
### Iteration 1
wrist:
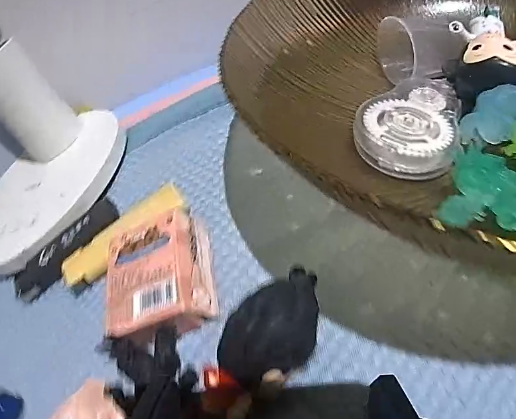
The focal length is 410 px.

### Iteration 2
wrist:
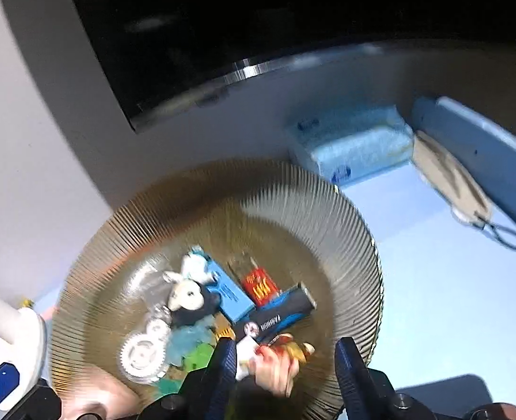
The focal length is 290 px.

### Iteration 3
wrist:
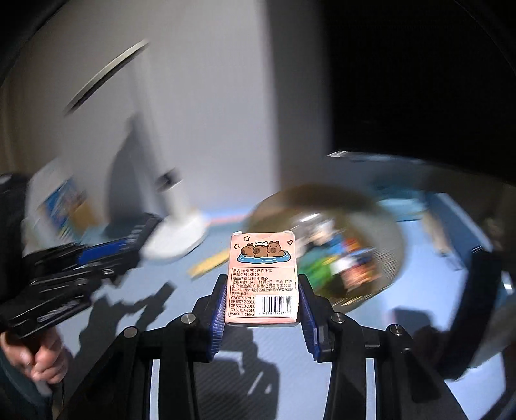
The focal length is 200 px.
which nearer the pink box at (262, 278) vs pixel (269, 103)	The pink box at (262, 278)
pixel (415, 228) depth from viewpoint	36.0 centimetres
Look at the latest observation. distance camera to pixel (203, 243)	39.4 centimetres
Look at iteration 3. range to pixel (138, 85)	29.2 centimetres
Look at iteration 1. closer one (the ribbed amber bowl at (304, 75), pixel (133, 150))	The ribbed amber bowl at (304, 75)
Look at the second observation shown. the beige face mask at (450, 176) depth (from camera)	29.2 centimetres
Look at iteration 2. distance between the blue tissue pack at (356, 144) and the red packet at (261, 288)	19.2 centimetres
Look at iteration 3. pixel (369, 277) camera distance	25.3 centimetres
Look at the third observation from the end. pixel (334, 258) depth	16.8 centimetres
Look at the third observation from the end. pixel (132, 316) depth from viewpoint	16.1 centimetres
